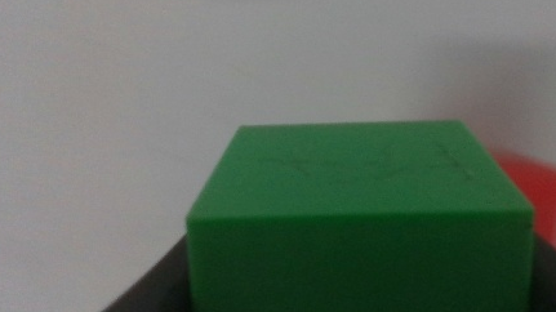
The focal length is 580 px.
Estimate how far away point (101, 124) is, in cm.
21.6
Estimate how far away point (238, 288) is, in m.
0.09
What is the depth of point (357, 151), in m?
0.13
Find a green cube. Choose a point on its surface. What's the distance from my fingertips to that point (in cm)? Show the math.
Where the fingertips would meet: pixel (361, 255), depth ≈ 11.9 cm
Green cube: pixel (360, 219), depth ≈ 8.9 cm
Forward = object depth − fingertip depth = 8.9 − 11.9 = -3.0 cm
Right of the fingertips ≈ -0.1 cm
Down from the fingertips ≈ -1.3 cm
Straight-line distance = √(forward² + right² + down²) = √((-3.0)² + (-0.1)² + (-1.3)²) = 3.3 cm
